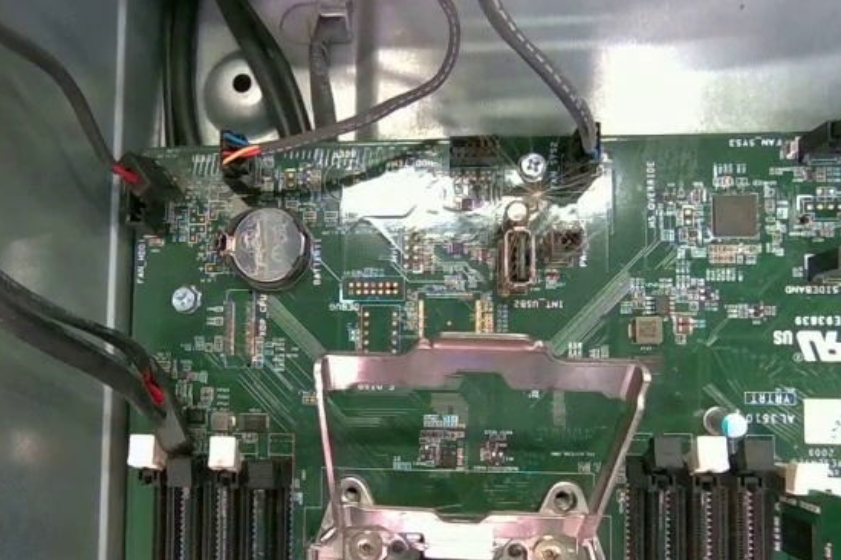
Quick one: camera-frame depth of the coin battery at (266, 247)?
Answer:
16.2 centimetres
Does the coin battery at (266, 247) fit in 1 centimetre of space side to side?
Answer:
No
